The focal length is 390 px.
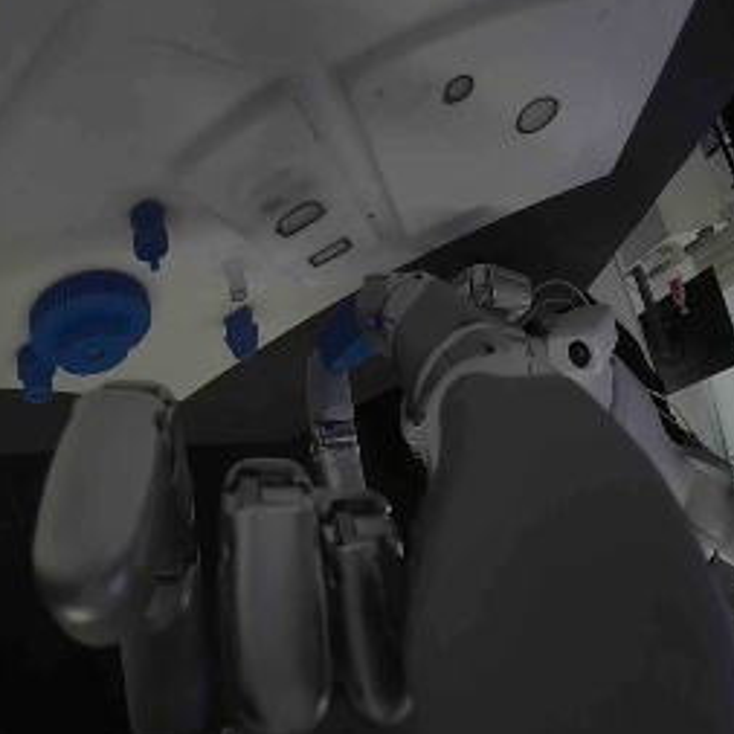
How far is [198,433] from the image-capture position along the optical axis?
46.9cm

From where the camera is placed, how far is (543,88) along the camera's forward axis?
149 mm

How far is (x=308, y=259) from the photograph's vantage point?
0.218 metres

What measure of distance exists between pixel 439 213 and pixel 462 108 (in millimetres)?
79

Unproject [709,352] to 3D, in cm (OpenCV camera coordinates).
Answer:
(139.9, -10.7, 122.1)

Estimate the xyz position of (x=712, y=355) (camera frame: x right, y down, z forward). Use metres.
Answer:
(1.401, -0.097, 1.206)

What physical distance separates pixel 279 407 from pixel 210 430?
98mm

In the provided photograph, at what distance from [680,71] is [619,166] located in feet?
0.309

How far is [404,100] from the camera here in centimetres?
13.9

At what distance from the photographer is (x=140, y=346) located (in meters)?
0.229

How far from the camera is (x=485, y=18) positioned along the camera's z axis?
0.378 ft

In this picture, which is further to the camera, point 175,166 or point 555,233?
point 555,233

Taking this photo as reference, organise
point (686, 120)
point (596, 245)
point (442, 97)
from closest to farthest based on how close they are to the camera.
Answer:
1. point (442, 97)
2. point (686, 120)
3. point (596, 245)

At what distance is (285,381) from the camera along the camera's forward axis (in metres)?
0.439

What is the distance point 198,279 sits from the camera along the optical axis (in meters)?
0.202

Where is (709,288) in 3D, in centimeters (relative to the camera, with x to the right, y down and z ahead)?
(139.4, -32.5, 122.1)

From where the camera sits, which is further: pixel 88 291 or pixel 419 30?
pixel 88 291

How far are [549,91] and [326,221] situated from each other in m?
0.117

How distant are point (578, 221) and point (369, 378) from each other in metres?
0.334

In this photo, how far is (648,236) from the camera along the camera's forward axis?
1.335 m

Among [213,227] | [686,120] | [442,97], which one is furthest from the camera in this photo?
[686,120]

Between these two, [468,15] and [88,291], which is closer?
[468,15]

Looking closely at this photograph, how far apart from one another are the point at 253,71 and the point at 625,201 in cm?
34.0
